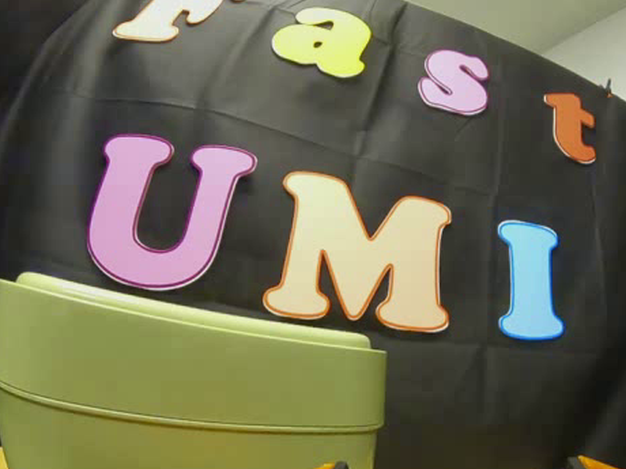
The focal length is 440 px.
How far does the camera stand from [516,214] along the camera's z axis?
867 millimetres

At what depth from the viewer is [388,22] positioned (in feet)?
3.243

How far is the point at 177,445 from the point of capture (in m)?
0.156

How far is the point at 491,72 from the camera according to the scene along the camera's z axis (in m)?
0.999

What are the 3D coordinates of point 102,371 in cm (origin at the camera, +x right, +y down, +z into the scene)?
(-8.7, 5.5, 15.0)

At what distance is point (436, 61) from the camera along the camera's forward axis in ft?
3.182

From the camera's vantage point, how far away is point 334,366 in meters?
0.187

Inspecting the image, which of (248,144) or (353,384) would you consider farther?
(248,144)

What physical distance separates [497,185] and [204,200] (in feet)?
1.987

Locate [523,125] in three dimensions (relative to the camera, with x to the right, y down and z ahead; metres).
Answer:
(0.499, -0.321, 0.959)

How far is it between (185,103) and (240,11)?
327mm

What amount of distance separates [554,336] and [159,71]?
41.02 inches

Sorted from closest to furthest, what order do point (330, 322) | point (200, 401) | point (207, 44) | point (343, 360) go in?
point (200, 401)
point (343, 360)
point (330, 322)
point (207, 44)

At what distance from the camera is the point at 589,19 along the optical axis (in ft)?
5.212

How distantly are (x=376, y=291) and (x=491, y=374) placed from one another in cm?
29.2

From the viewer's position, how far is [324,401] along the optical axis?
18.3 cm

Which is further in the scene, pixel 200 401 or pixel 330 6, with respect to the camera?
pixel 330 6

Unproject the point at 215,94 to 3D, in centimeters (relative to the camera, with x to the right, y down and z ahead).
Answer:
(-21.0, -30.8, 81.7)

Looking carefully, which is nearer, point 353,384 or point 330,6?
point 353,384

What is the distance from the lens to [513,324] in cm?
77.4

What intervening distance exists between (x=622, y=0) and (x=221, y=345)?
7.313 ft

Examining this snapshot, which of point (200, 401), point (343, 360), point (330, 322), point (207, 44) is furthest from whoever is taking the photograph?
point (207, 44)

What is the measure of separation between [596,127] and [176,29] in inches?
44.88
